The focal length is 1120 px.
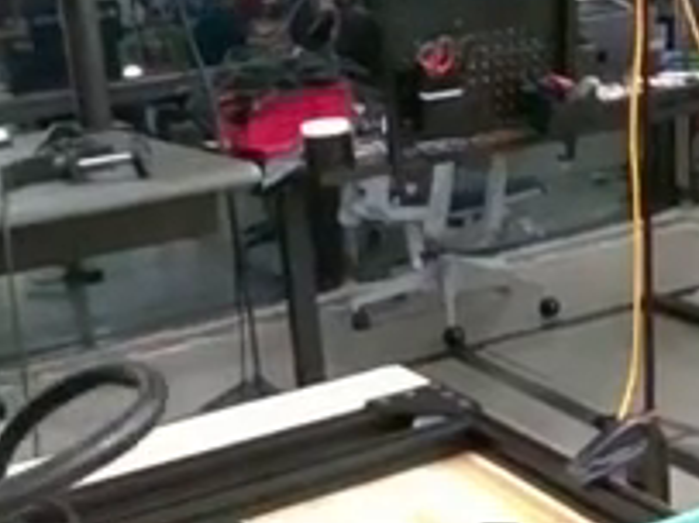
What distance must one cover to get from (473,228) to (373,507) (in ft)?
9.838

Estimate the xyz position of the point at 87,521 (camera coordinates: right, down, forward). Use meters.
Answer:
(-0.163, 0.161, 0.672)

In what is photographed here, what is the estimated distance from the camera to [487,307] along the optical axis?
3.669m

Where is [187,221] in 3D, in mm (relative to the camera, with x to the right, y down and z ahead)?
(-159, -37, 1085)

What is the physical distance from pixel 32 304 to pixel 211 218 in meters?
2.537

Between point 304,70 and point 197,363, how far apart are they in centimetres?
104.4

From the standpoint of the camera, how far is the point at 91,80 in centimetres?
137.1

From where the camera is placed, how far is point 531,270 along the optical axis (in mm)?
3776

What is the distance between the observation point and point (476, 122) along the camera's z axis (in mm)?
2455

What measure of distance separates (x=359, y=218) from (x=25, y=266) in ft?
8.480

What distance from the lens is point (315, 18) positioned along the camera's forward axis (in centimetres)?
322.3

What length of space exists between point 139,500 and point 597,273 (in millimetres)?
3254

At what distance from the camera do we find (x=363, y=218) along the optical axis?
3590 millimetres

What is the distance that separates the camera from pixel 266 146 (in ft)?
8.816

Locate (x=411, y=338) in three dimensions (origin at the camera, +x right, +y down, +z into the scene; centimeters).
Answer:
(18.8, 24.8, 353.5)

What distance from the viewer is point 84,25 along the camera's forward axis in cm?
134.0

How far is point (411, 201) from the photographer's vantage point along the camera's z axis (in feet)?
11.782

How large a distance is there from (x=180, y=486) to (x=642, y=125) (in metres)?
2.200
